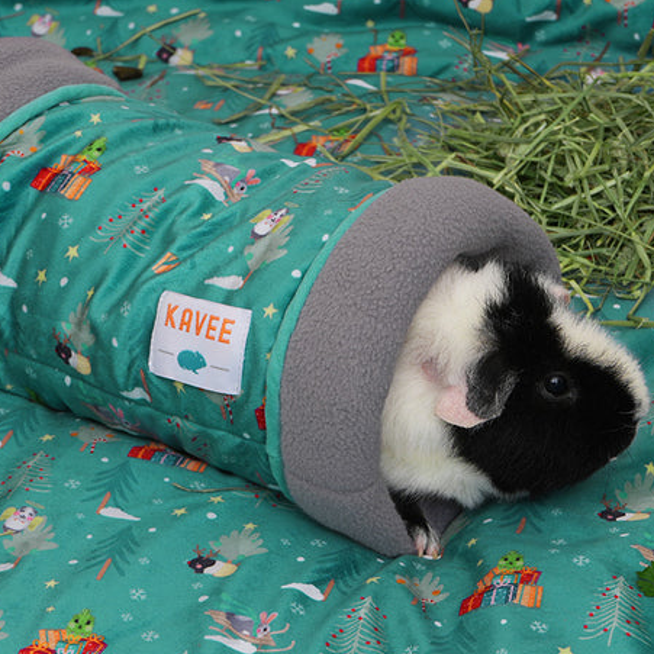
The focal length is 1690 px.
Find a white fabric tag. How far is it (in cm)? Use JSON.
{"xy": [199, 342], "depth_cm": 67.3}
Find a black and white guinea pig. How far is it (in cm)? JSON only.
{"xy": [502, 393], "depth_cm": 64.6}
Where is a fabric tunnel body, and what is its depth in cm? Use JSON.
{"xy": [161, 270], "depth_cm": 69.3}
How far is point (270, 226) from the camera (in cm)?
68.9
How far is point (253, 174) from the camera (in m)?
0.727
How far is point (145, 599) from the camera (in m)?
0.647
